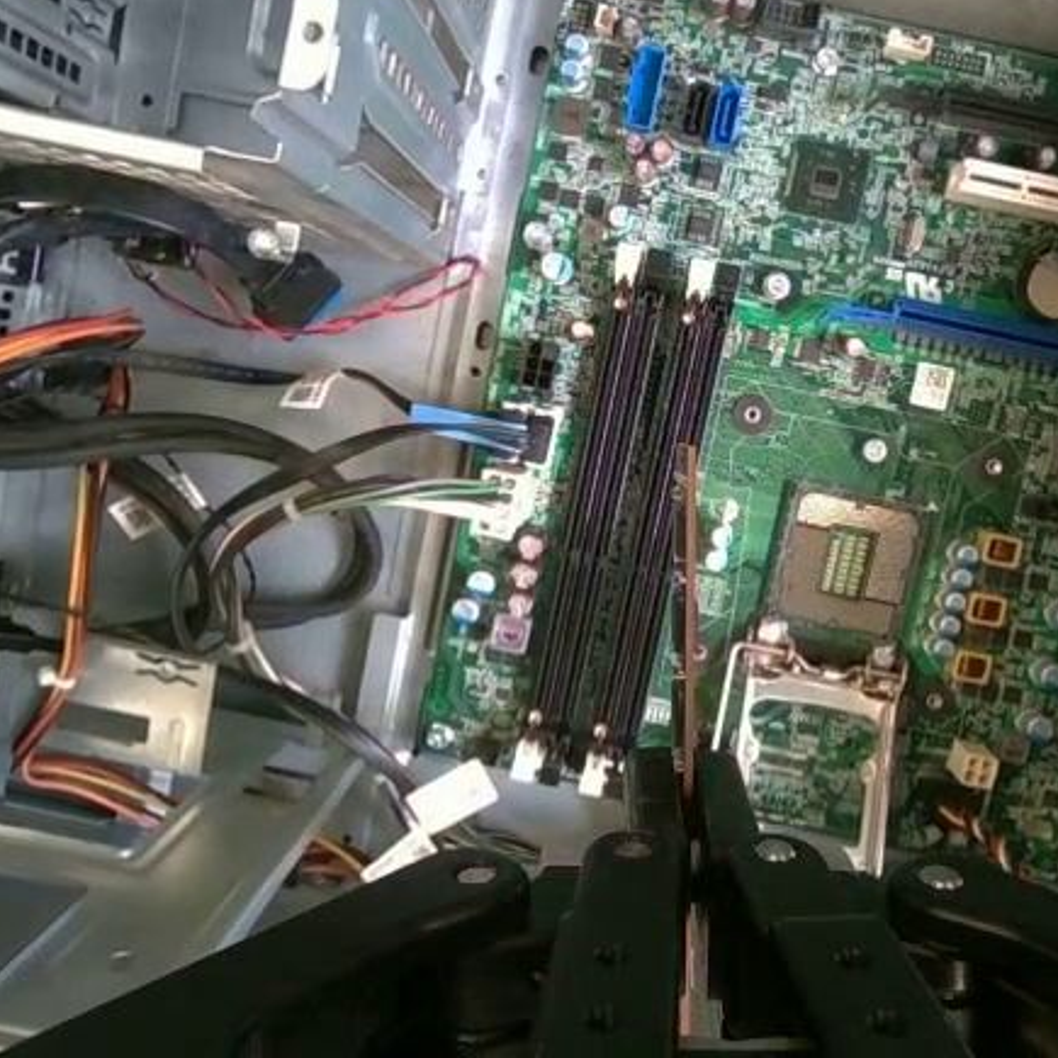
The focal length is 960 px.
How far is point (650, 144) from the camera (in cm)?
27.9
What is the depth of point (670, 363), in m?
0.284
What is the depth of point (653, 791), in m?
0.142
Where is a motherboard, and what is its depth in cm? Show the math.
Location: (966, 305)
Edge pixels: (835, 838), (1019, 52)
Size in pixels = sqrt((1019 - 835)^2 + (838 - 52)^2) = 807 px
Physical size ≈ 24.4 cm
Distance from the camera = focal length * physical size / size in pixels = 960 * 24.4 / 807 = 29.0 cm
